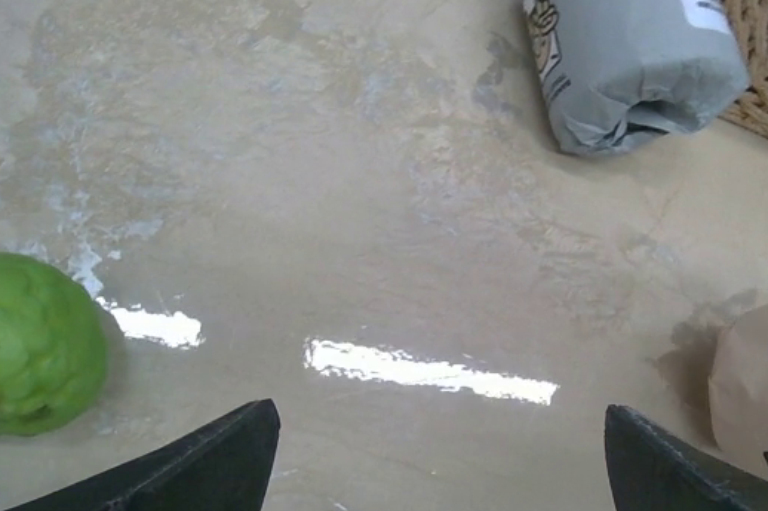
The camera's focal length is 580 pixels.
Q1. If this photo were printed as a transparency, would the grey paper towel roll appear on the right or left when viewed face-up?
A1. right

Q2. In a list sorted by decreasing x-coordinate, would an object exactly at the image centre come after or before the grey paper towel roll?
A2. after

